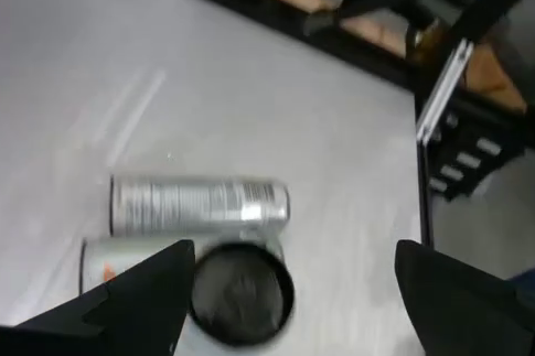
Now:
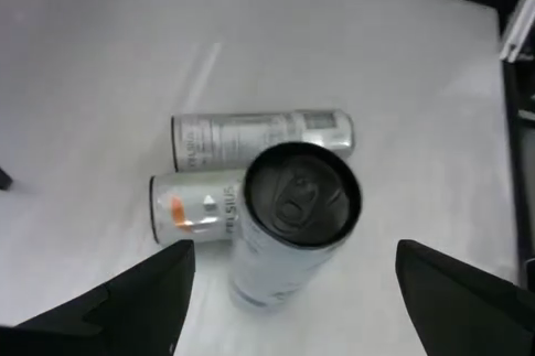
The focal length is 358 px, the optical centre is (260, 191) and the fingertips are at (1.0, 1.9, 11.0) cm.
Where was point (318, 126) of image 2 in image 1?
[257, 197]
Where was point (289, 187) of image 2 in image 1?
[229, 284]
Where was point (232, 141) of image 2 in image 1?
[172, 208]
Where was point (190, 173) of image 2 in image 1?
[127, 239]
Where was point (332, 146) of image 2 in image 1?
[270, 217]
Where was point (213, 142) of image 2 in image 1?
[153, 208]
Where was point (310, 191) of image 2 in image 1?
[249, 291]
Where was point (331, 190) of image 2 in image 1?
[268, 286]
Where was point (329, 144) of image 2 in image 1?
[267, 216]
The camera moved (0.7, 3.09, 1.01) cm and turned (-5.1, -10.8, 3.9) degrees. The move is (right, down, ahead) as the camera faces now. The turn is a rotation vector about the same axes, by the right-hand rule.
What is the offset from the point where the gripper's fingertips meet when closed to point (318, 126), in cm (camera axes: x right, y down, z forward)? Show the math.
Same point in image 1: (257, 197)
Lens distortion: small
Corrected for the turn = (257, 197) rotated by (5.1, 10.8, -3.9) degrees = (325, 163)
Parallax in y = 163 − 126 = 37 px
Pixels from centre = 163 − 191 = -28 px
Depth = (focal length × move down − pixels from centre × move ahead) ÷ parallax = (358 × 3.09 − (-28) × 1.01) ÷ 37 = (1106.22 − (-28.28)) ÷ 37 = 1134.5 ÷ 37 = 30.7 cm
Right of the camera = (x − centre x) × depth ÷ focal length = (318 − 260) × 30.7 ÷ 358 = 5.0 cm
Down from the camera = (y − centre y) × depth ÷ focal length = (126 − 191) × 30.7 ÷ 358 = -5.6 cm
From the fingertips = (right, down, depth) − fingertips = (5.0, -5.6, 30.7) − (1.0, 1.9, 11.0) = (4.0, -7.5, 19.7) cm
Between the fingers? no
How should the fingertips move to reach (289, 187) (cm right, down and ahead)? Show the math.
Same point in image 1: (229, 284)
Lens distortion: small
Corrected for the turn = (229, 284) rotated by (5.1, 10.8, -3.9) degrees = (302, 250)
Parallax in y = 250 − 187 = 63 px
Pixels from centre = 250 − 191 = 59 px
Depth = (focal length × move down − pixels from centre × move ahead) ÷ parallax = (358 × 3.09 − 59 × 1.01) ÷ 63 = (1106.22 − 59.59) ÷ 63 = 1046.63 ÷ 63 = 16.6 cm
Right of the camera = (x − centre x) × depth ÷ focal length = (289 − 260) × 16.6 ÷ 358 = 1.3 cm
Down from the camera = (y − centre y) × depth ÷ focal length = (187 − 191) × 16.6 ÷ 358 = -0.2 cm
From the fingertips = (right, down, depth) − fingertips = (1.3, -0.2, 16.6) − (1.0, 1.9, 11.0) = (0.3, -2.1, 5.6) cm
Between the fingers? no
